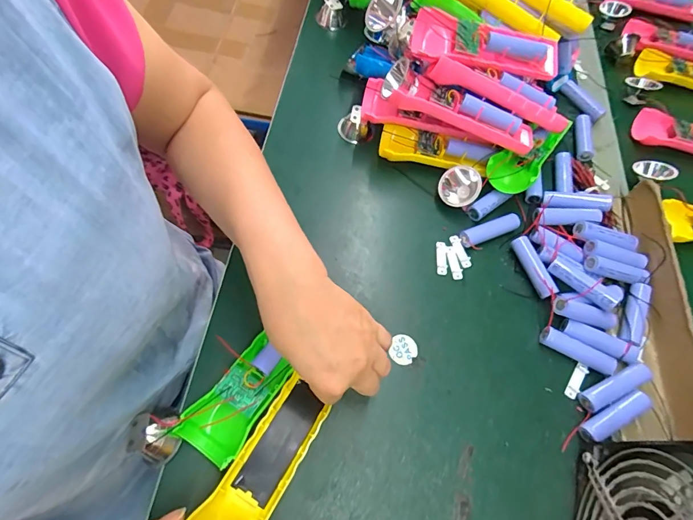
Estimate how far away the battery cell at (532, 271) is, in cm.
40.0
